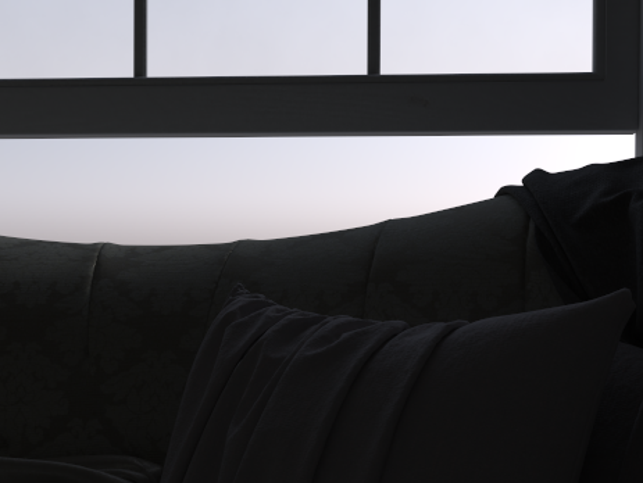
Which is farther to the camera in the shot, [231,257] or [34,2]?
[34,2]

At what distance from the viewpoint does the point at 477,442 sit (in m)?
1.15

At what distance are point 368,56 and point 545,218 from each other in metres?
0.76

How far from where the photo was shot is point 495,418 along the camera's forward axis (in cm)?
116

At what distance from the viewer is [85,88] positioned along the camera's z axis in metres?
2.28

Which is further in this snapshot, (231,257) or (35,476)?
(231,257)

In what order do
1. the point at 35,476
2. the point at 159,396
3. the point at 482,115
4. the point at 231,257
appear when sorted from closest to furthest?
1. the point at 35,476
2. the point at 159,396
3. the point at 231,257
4. the point at 482,115

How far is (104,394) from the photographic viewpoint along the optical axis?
5.18ft

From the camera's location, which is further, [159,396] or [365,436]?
[159,396]

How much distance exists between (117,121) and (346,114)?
0.42 meters

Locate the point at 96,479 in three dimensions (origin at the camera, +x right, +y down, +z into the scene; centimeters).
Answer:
(-26, 28, 144)

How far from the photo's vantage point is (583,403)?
1185 mm

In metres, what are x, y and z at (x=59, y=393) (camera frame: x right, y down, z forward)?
(-0.34, 0.20, 1.59)

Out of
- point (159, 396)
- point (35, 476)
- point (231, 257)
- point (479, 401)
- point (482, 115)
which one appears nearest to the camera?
point (479, 401)

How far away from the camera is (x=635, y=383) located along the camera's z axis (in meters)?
1.26

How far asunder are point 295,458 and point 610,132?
1.18 meters

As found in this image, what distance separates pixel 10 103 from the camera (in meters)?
2.29

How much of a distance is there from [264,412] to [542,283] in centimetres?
44

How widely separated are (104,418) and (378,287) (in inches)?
15.2

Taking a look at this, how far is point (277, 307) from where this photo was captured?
4.75ft

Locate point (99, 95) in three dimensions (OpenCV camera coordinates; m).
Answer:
(-0.40, -0.26, 2.27)

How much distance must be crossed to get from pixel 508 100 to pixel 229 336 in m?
0.96

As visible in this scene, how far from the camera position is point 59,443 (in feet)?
5.12
